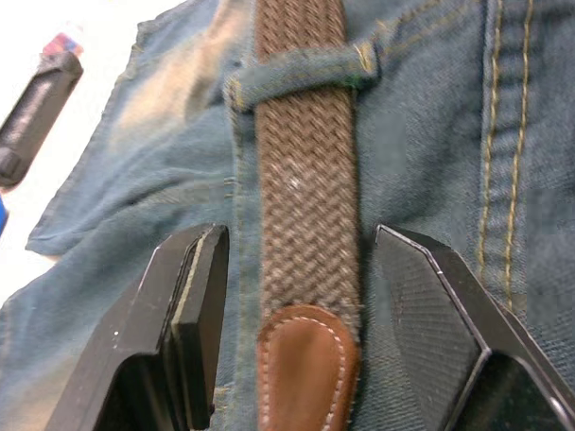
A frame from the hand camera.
Please compute the straight-line distance between the spot at pixel [173, 297] and the braided belt near [304, 201]. -> 5.9 centimetres
Based on this photo, what's the distance between the spot at pixel [283, 225] and the spot at pixel [329, 135]? -> 3.3 centimetres
Please give distance of the spot at pixel [392, 241] from the spot at pixel [339, 65]. -> 6.4 centimetres
I'd like the distance from the camera to the braided belt near [304, 201]. -> 11.4 centimetres
How far away from the viewer does the spot at pixel [339, 65] sit? -> 12.1 centimetres
Which of the spot at pixel [283, 225] and the spot at pixel [392, 241] is the camera farther from? -> the spot at pixel [283, 225]
Check which of the spot at pixel [91, 308] and the spot at pixel [479, 384] is farther from the camera. -> the spot at pixel [91, 308]
